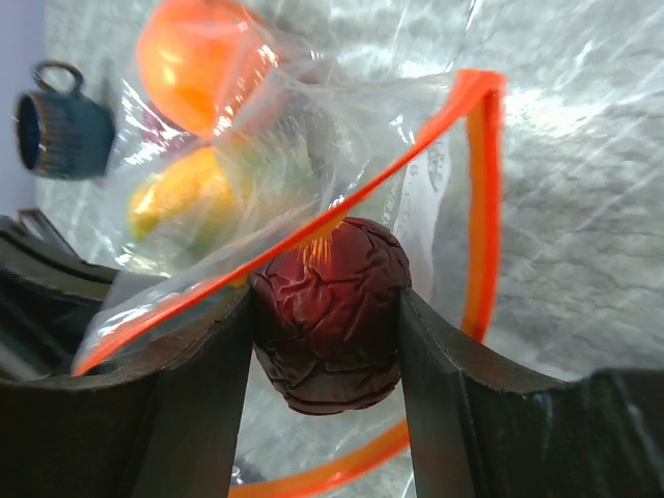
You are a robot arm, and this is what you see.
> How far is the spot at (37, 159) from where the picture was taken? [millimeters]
380 mm
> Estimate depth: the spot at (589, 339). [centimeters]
17.3 cm
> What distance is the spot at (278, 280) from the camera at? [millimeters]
130 mm
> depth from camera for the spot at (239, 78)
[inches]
8.5 in
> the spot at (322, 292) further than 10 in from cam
no
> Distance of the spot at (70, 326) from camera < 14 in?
yes
